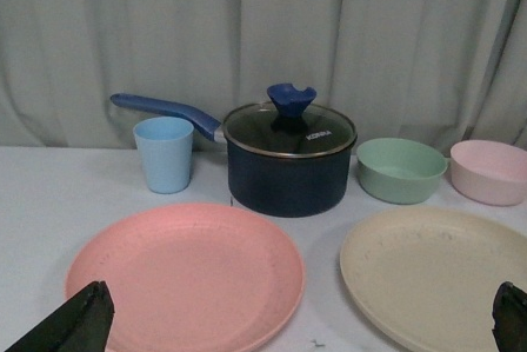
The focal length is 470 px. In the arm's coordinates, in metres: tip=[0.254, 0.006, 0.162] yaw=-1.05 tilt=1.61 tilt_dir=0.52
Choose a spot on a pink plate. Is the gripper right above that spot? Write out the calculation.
Pink plate: at (205, 279)
Where the gripper would land: below the picture
Offset right in the picture ≈ -0.046 m
Offset up in the picture ≈ 0.302 m
Picture right, in the arm's axes = (cos(yaw), sin(yaw)) = (cos(-1.05), sin(-1.05)) = (0.498, -0.867)
Picture up, in the arm's axes = (-sin(yaw), cos(yaw)) = (0.867, 0.498)
Move = offset right × picture right + offset up × picture up = -0.046 × (0.498, -0.867) + 0.302 × (0.867, 0.498) = (0.239, 0.190) m
Goal = tip + move = (0.254, 0.006) + (0.239, 0.190) = (0.493, 0.196) m
Length of the move = √(0.239² + 0.190²) = 0.305 m
Lined up (within 0.02 m)? 0.305 ≥ 0.02, so no
